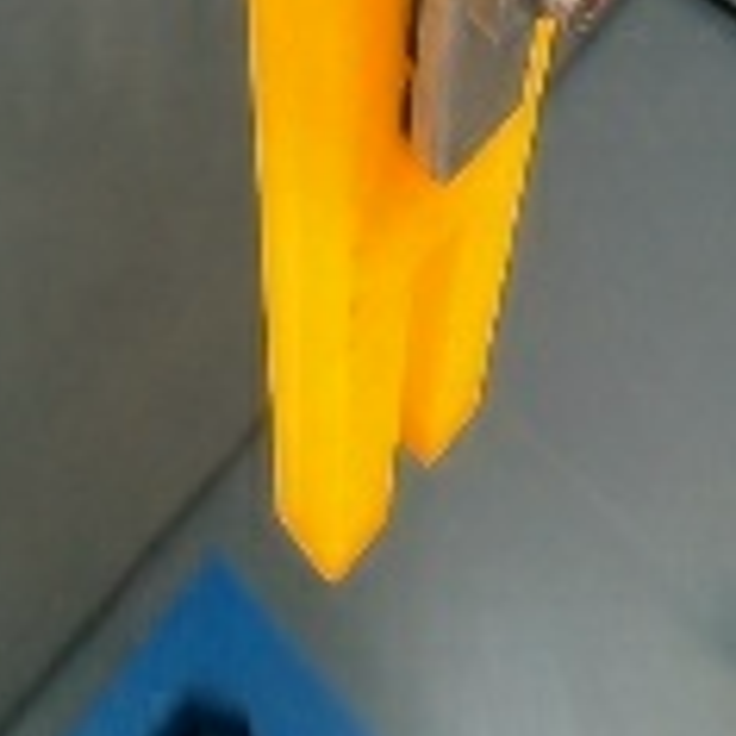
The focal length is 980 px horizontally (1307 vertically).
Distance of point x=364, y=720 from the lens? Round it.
roughly 0.41 metres
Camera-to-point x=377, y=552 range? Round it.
roughly 0.44 metres
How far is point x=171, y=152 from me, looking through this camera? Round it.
roughly 0.42 metres
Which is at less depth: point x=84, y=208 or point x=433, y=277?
point x=433, y=277
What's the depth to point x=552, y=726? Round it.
roughly 0.41 metres
